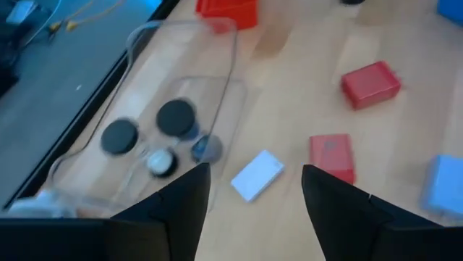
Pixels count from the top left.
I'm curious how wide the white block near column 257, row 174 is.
Maybe 0.038m.
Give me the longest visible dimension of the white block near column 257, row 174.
Maybe 0.064m.
